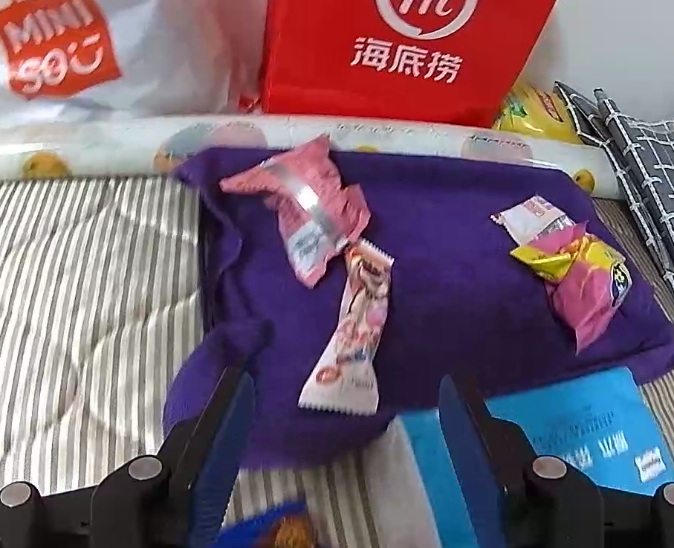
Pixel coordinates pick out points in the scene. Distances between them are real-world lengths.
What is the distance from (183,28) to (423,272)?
247 mm

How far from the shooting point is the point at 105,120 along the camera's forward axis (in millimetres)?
296

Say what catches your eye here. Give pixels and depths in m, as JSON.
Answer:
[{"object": "long bear-print bar", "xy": [354, 335], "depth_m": 0.251}, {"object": "pink-and-yellow bag", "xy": [585, 274], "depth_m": 0.270}, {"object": "rolled mat", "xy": [94, 140], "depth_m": 0.287}, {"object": "pink packet", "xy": [310, 208], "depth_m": 0.272}, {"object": "purple towel", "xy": [451, 267], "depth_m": 0.325}, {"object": "small white packet", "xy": [534, 218], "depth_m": 0.360}]

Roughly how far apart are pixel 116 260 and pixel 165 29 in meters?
0.162

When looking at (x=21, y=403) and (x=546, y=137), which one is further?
(x=546, y=137)

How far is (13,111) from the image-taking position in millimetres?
270

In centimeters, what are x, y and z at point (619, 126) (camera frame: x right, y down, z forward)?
(30.6, -15.8, 40.9)

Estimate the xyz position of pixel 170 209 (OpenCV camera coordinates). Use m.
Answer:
(-0.120, -0.046, 0.312)

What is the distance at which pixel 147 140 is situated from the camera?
0.299m

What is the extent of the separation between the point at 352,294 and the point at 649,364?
22.3 cm

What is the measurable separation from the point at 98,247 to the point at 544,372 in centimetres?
31.0

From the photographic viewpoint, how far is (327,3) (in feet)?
1.009

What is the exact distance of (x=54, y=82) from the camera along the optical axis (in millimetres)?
265

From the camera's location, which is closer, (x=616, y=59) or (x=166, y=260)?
(x=166, y=260)

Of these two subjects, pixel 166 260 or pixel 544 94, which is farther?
pixel 544 94

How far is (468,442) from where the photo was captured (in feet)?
0.296

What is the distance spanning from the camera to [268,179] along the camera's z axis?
0.927ft

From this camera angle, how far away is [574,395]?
204mm
